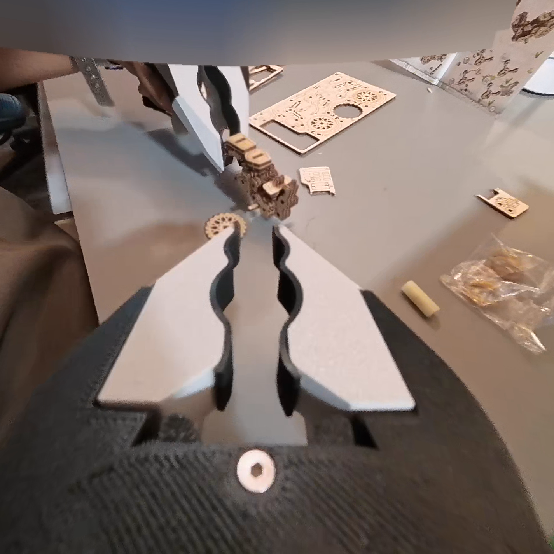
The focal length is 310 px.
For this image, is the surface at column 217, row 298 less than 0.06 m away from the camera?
No.

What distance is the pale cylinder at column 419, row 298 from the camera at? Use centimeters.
About 21.6 cm from the camera.

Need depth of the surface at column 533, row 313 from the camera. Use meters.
Its depth is about 0.219 m.

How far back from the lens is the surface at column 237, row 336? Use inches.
About 8.2 in.

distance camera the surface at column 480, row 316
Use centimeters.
Around 21.9 cm.

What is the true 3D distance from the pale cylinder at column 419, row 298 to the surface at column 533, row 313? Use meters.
Around 0.074 m.

